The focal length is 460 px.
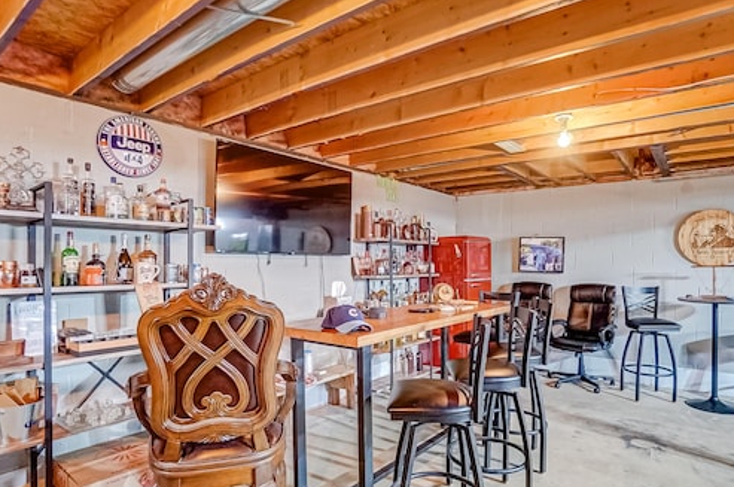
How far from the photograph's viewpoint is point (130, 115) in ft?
10.5

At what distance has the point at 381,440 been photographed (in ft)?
11.4

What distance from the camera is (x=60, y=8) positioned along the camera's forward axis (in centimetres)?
236

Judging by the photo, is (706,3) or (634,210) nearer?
(706,3)

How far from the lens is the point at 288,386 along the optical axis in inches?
73.9

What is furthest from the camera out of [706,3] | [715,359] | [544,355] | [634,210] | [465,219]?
[465,219]

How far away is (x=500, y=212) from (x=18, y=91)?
5177 mm

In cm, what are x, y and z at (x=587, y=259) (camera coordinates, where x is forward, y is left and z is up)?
(557, -274, -21)

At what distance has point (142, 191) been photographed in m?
3.13

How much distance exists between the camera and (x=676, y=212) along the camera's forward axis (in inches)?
198

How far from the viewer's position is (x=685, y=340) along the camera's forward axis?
490 centimetres

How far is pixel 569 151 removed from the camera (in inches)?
160

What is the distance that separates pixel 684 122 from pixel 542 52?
166cm

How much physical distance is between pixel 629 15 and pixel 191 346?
224 cm

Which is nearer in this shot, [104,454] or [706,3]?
[706,3]

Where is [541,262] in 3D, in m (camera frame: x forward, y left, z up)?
(5.86, -2.27, -0.25)

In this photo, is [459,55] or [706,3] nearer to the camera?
[706,3]

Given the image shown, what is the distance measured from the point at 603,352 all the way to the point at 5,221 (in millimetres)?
5720

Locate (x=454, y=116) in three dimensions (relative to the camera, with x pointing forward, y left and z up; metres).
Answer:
(3.59, -0.69, 0.97)

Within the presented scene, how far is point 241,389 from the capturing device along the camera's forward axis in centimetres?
169

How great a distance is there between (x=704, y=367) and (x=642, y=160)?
235cm

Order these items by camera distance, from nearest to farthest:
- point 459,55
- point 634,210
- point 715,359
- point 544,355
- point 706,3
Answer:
point 706,3 < point 459,55 < point 544,355 < point 715,359 < point 634,210

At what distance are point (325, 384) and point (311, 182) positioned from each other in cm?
195
